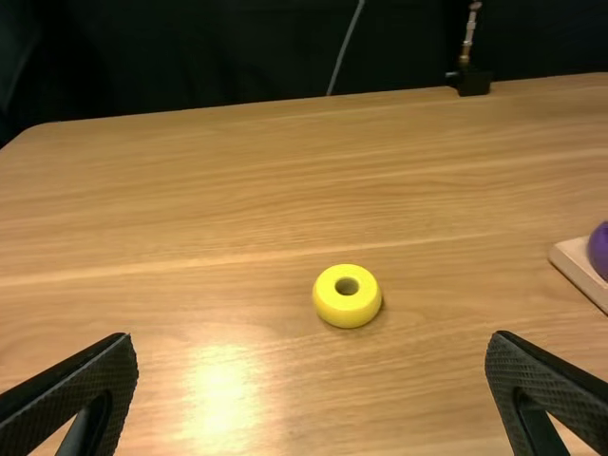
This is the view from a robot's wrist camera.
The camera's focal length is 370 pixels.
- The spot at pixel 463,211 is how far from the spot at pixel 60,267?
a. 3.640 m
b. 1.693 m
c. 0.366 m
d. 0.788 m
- c.
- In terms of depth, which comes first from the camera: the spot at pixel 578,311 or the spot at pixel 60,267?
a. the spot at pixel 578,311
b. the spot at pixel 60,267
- a.
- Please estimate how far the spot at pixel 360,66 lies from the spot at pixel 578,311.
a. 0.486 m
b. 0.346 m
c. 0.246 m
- a.
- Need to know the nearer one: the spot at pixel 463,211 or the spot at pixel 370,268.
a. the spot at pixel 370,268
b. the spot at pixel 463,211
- a.
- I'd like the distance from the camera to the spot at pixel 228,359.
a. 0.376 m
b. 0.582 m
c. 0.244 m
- c.
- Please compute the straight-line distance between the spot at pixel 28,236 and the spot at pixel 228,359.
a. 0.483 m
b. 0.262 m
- b.
